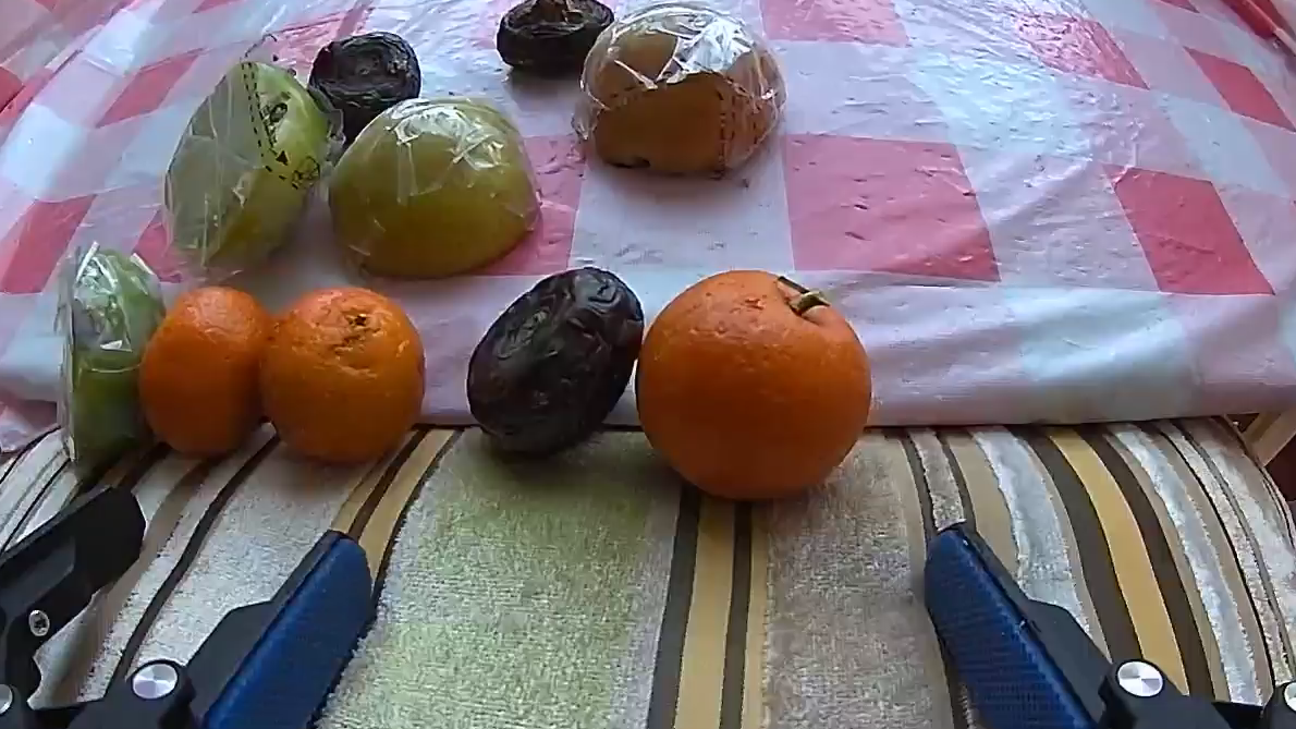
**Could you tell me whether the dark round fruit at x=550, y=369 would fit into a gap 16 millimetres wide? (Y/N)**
N

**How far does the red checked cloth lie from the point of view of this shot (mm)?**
244

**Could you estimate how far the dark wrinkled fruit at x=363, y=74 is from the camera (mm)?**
194

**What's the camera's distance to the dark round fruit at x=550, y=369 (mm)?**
122

